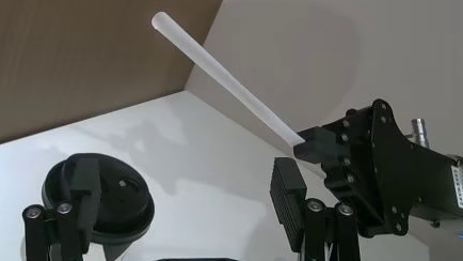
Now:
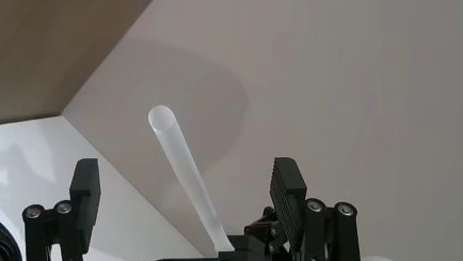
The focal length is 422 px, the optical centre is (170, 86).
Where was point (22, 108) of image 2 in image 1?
[147, 88]
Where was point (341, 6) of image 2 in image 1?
out of view
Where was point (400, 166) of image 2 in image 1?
out of view
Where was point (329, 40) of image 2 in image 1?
out of view
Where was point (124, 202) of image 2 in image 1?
[255, 155]
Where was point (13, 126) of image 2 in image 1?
[143, 105]
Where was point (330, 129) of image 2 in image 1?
[458, 39]
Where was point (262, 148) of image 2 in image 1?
[385, 76]
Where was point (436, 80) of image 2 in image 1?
out of view
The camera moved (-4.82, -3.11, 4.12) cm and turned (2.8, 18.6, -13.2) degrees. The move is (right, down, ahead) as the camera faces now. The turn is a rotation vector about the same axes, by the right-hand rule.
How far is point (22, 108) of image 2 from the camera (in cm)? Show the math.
In image 1: (147, 88)
Lens distortion: small
Without the rotation = (147, 88) rotated by (-2.8, -18.6, 13.2) degrees = (1, 87)
Parallax in x = 1 − 22 = -21 px
Pixels from centre = 1 − 170 = -169 px
Depth = (focal length × move right − pixels from centre × move ahead) / parallax = (422 × (-4.82) − (-169) × 4.12) / (-21) = (-2034.04 − (-696.28)) / (-21) = -1337.76 / (-21) = 63.7 cm
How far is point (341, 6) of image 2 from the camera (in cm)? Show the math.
In image 1: out of view, so can't triangulate
Depth by eye ≈ 65.4 cm
